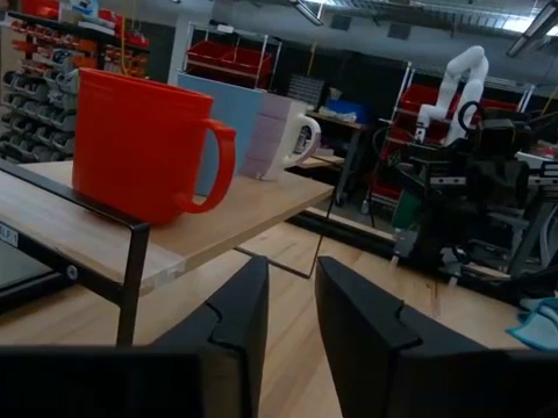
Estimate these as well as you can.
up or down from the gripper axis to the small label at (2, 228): down
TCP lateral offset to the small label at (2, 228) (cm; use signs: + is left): 16.0
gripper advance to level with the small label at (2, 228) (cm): 10.0
